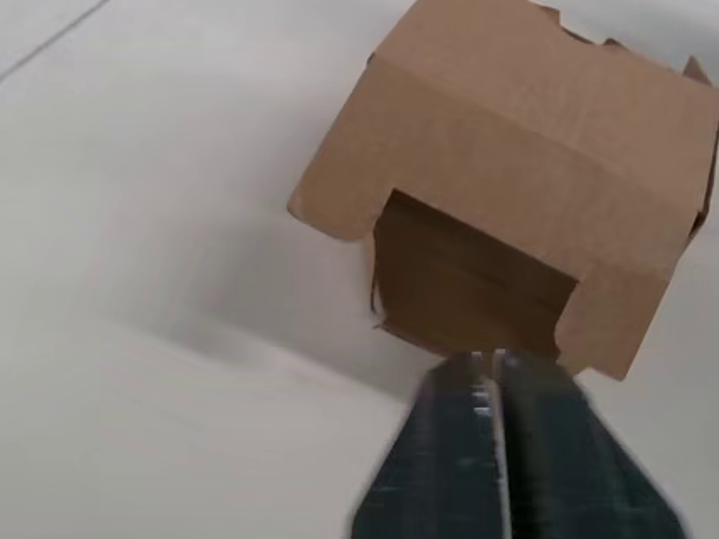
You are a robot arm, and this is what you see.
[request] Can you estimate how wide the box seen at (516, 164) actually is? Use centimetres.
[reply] 9.6 cm
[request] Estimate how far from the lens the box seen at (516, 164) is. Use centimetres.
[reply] 17.7 cm
